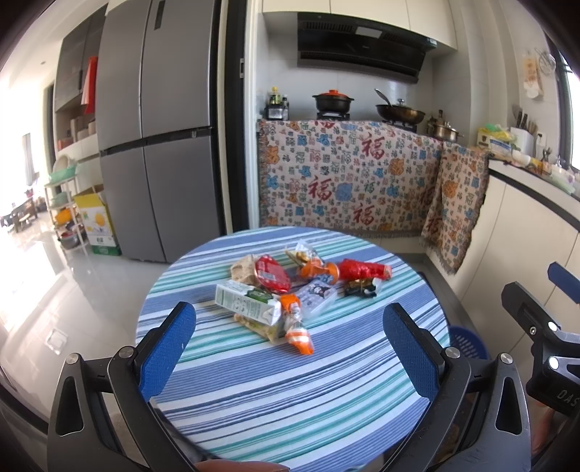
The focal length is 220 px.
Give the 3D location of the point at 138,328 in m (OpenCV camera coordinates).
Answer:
(-0.280, 0.164, 0.326)

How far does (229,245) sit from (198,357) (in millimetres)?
350

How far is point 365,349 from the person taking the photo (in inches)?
12.66

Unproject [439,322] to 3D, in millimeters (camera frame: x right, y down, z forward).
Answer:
(315, 168, 357)

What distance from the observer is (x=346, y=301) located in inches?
16.77

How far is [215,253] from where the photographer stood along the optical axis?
564 millimetres

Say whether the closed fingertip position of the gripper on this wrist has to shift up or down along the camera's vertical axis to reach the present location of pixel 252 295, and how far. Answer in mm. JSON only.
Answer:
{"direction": "down", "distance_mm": 53}

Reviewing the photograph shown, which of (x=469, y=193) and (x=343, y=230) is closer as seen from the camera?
(x=469, y=193)

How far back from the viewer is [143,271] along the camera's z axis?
4.102 feet

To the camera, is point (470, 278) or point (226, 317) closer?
point (226, 317)

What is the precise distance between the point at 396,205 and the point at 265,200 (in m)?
0.68

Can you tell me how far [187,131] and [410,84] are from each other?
157.2cm

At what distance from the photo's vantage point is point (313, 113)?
1363 mm

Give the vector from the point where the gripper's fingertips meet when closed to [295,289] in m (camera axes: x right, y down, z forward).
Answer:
(0.016, 0.067, 0.323)

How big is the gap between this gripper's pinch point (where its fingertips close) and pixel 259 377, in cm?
22.8

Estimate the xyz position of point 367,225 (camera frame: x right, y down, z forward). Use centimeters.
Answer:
(42.3, -8.2, 112.6)

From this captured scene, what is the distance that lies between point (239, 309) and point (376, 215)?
95.6cm

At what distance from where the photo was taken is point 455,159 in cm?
82.9

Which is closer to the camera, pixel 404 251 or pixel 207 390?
pixel 207 390

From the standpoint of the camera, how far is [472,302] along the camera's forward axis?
72.9 cm

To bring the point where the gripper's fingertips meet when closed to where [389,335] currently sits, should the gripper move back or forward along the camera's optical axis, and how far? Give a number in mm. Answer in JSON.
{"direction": "back", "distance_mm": 36}

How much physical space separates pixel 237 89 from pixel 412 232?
1170 mm

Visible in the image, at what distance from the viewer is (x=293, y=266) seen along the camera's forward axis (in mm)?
529

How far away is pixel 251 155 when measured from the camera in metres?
0.95

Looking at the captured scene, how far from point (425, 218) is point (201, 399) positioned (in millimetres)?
1290

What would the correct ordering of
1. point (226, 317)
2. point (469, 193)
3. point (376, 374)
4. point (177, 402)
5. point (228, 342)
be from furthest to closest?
point (469, 193) > point (226, 317) > point (228, 342) > point (376, 374) > point (177, 402)

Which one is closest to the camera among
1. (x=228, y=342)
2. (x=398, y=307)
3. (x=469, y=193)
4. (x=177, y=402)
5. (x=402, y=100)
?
(x=398, y=307)
